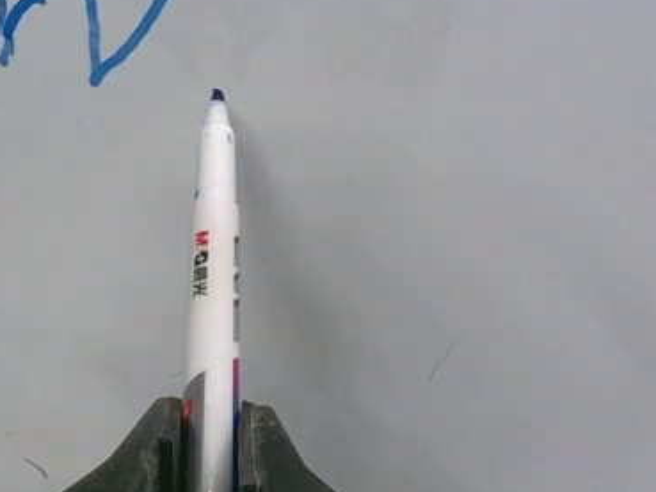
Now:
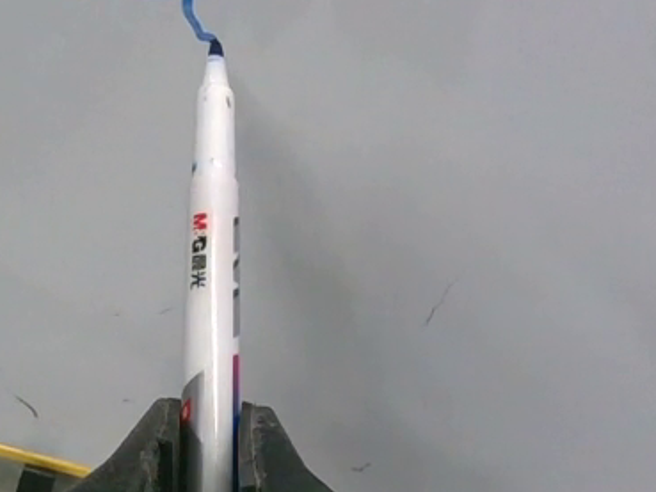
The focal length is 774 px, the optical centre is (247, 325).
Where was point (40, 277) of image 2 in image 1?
[54, 347]
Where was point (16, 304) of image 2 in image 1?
[29, 373]
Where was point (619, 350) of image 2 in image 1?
[614, 398]
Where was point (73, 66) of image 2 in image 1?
[96, 151]
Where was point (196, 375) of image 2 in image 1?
moved
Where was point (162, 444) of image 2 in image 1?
on the gripper
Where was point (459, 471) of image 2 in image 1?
out of view
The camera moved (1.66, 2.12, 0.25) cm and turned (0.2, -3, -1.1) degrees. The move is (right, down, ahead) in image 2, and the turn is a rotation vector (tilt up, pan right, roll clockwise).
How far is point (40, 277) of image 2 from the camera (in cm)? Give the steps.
Same point in image 1: (54, 347)
Lens distortion: small
Without the rotation = (54, 347) rotated by (-0.2, 3, 1.1) degrees = (96, 346)
Shift in y = 346 - 277 = 69 px
Pixels from centre = 346 - 325 = 21 px
Depth = (focal length · move down - pixels from centre · move ahead) / shift = (774 · 2.12 - 21 · 0.25) / 69 = (1640.88 - 5.25) / 69 = 1635.63 / 69 = 23.7 cm
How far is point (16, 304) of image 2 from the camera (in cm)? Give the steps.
Same point in image 1: (29, 373)
Lens distortion: small
Without the rotation = (29, 373) rotated by (-0.2, 3, 1.1) degrees = (71, 371)
Shift in y = 371 - 304 = 67 px
Pixels from centre = 371 - 325 = 46 px
Depth = (focal length · move down - pixels from centre · move ahead) / shift = (774 · 2.12 - 46 · 0.25) / 67 = (1640.88 - 11.5) / 67 = 1629.38 / 67 = 24.3 cm
